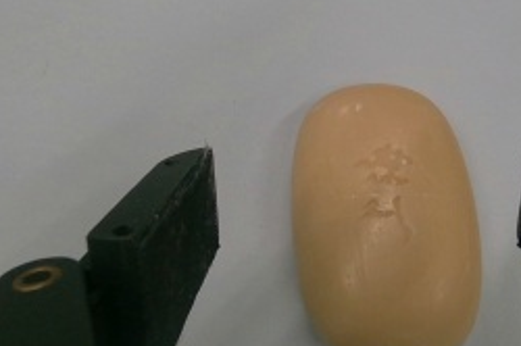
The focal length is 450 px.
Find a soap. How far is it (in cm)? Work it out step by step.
Position in the image: (386, 221)
Endpoints: (292, 224), (478, 224)
Size in pixels = 478 - 292 = 186 px
Physical size ~ 5.6 cm
Distance = focal length * physical size / size in pixels = 450 * 5.6 / 186 = 13.5 cm
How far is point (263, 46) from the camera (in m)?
0.19
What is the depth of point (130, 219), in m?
0.07
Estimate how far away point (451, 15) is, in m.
0.20
